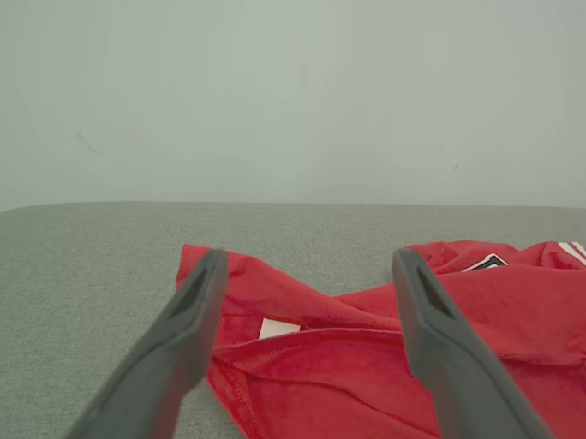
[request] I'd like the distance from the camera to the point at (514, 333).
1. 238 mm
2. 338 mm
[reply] 1
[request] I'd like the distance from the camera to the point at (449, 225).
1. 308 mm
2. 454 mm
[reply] 2
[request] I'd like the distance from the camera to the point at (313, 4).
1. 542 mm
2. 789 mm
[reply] 1
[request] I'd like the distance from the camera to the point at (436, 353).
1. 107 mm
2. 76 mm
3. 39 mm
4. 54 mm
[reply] 2
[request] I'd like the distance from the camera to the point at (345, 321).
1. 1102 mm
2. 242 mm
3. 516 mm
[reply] 2
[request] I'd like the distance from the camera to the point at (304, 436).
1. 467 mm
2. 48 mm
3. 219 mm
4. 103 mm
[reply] 3
